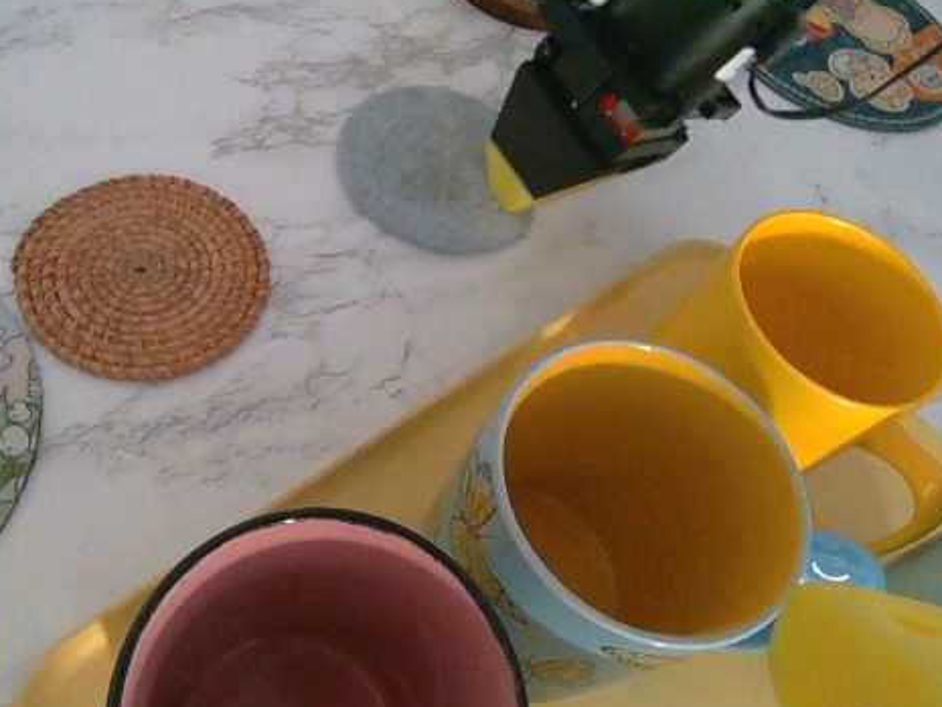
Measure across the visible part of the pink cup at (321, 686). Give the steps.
Real size: about 8.5 cm
Edge pixels: (110, 686), (523, 686)
Size in pixels = 523 - 110 = 413 px
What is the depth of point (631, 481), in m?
0.27
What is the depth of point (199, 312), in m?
0.34
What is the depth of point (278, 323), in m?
0.35
